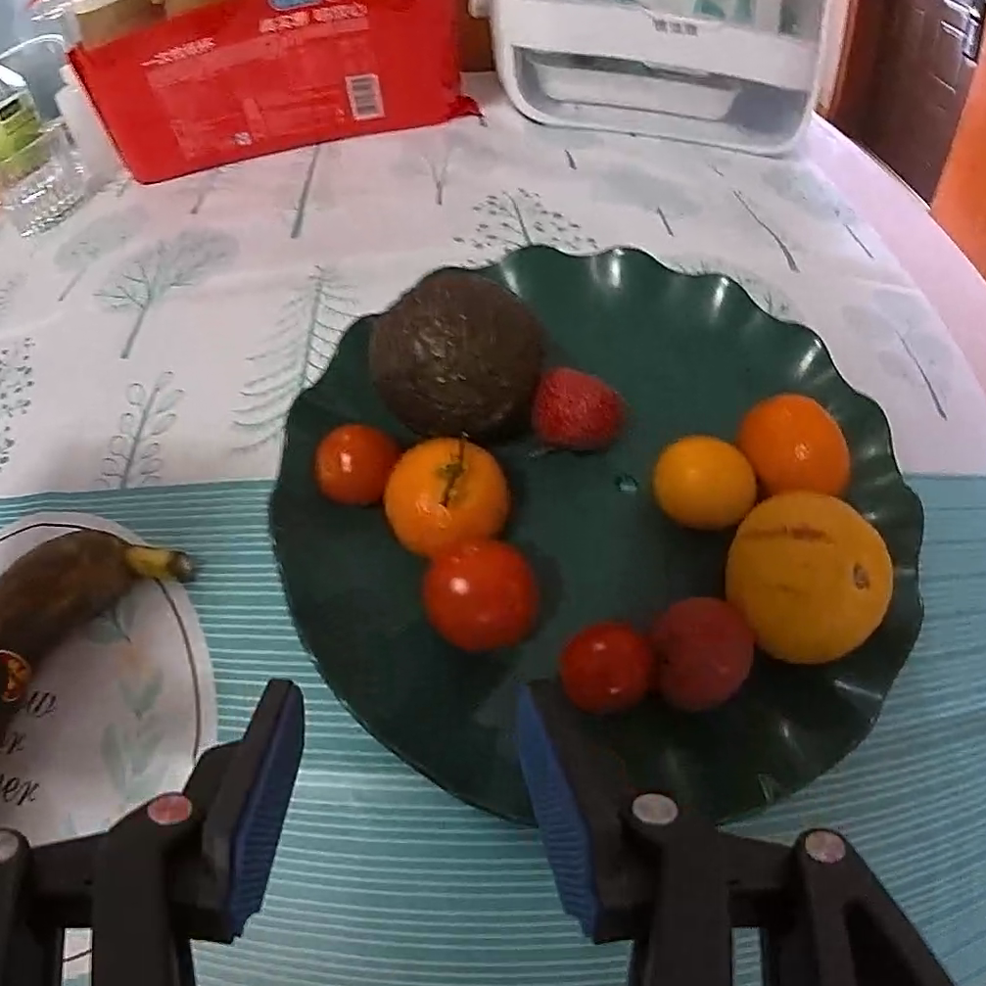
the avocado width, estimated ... 0.062 m
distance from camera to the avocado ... 0.186 m
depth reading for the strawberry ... 0.194 m
